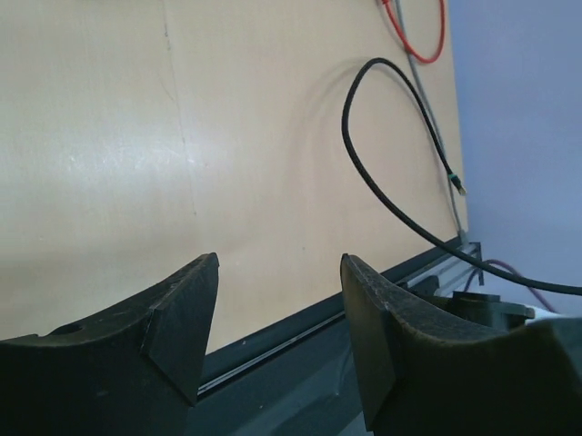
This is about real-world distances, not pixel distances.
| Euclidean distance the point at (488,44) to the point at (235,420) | 0.721 meters |
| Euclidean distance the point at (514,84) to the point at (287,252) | 0.553 meters |
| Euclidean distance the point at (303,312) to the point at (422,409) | 0.309 meters |
